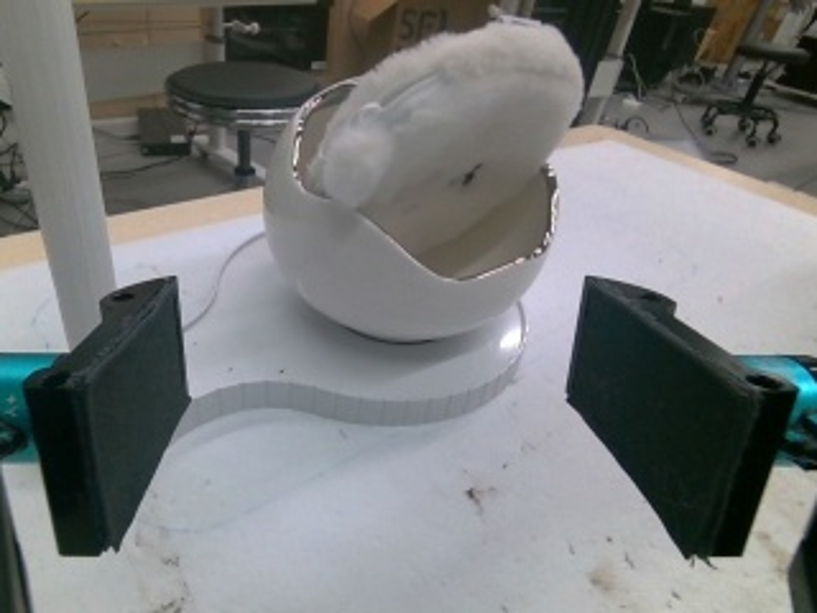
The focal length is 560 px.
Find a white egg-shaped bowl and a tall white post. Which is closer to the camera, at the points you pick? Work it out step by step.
White egg-shaped bowl: at (402, 272), depth: about 21.3 cm
Tall white post: at (54, 167), depth: about 16.1 cm
Compare the depths: 16.1 < 21.3
Answer: tall white post
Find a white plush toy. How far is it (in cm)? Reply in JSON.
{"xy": [453, 121], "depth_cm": 19.1}
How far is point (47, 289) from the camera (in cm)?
30.1
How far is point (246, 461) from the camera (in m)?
0.223
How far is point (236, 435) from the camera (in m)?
0.232
